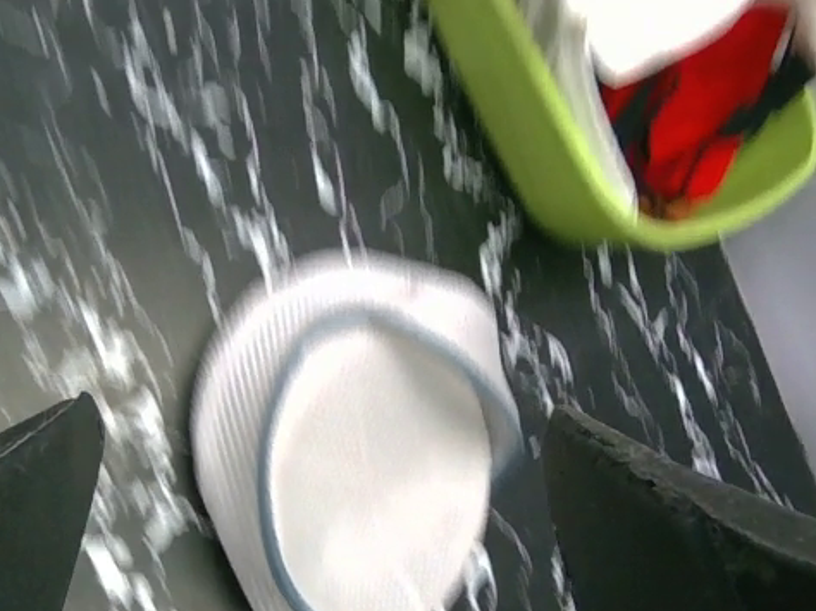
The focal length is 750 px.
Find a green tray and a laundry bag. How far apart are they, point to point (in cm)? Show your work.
Green tray: at (562, 183), depth ≈ 45.3 cm
Laundry bag: at (353, 419), depth ≈ 34.1 cm
Gap across the image ≈ 18.4 cm
Depth gap = 45.3 − 34.1 = 11.2 cm
Straight-line distance = √(gap across the image² + depth gap²) = √(18.4² + 11.2²) = 21.5 cm
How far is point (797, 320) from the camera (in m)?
0.607
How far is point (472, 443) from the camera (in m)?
0.391
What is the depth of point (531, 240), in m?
0.499
